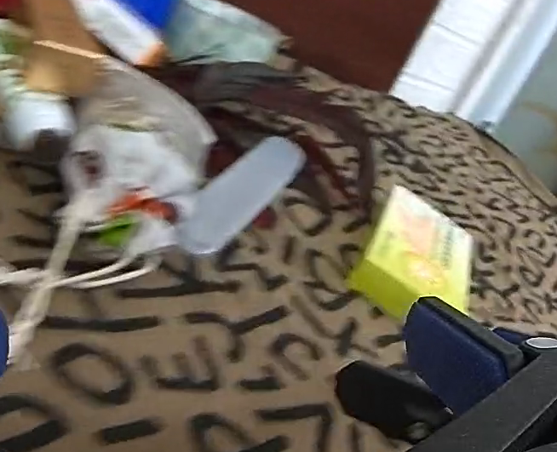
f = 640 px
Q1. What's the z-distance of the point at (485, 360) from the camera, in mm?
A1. 105 millimeters

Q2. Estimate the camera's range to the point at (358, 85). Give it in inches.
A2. 24.5 inches

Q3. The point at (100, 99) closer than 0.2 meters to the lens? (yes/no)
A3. No

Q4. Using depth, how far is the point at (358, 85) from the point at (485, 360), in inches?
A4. 21.4 inches

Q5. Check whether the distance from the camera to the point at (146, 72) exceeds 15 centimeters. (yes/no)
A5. Yes

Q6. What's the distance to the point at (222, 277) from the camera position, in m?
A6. 0.295 meters

